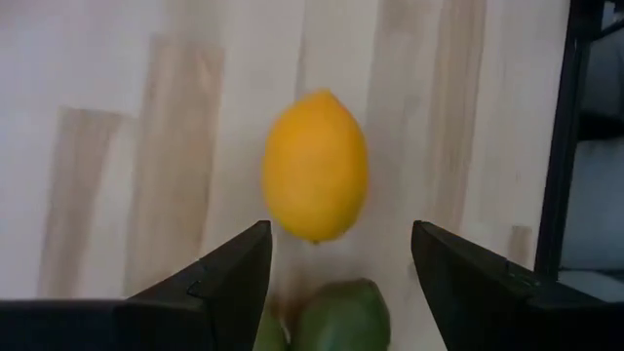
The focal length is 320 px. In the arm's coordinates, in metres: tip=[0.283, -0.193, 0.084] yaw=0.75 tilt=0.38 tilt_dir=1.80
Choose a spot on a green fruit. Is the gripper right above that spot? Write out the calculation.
Green fruit: at (340, 312)
Where the gripper would land: (320, 217)
Error right in the image ≈ 0.013 m
Error up in the image ≈ -0.052 m
Image right, in the arm's axes = (cos(yaw), sin(yaw)) = (cos(0.75), sin(0.75)) = (0.732, 0.682)
Image up, in the arm's axes = (-sin(yaw), cos(yaw)) = (-0.682, 0.732)
Move = error right × image right + error up × image up = 0.013 × (0.732, 0.682) + (-0.052) × (-0.682, 0.732) = (0.045, -0.029) m
New position = tip + move = (0.283, -0.193) + (0.045, -0.029) = (0.328, -0.222) m
Length of the move = √(0.045² + (-0.029)²) = 0.054 m
Lined up (within 0.02 m)? 0.054 ≥ 0.02, so no
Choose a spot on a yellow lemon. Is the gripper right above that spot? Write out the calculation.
Yellow lemon: at (316, 167)
Where the gripper would land: (320, 217)
Error right in the image ≈ -0.002 m
Error up in the image ≈ 0.024 m
Image right, in the arm's axes = (cos(yaw), sin(yaw)) = (cos(0.75), sin(0.75)) = (0.732, 0.682)
Image up, in the arm's axes = (-sin(yaw), cos(yaw)) = (-0.682, 0.732)
Move = error right × image right + error up × image up = -0.002 × (0.732, 0.682) + 0.024 × (-0.682, 0.732) = (-0.018, 0.016) m
New position = tip + move = (0.283, -0.193) + (-0.018, 0.016) = (0.265, -0.177) m
Length of the move = √((-0.018)² + 0.016²) = 0.024 m
Lined up (within 0.02 m)? 0.024 ≥ 0.02, so no
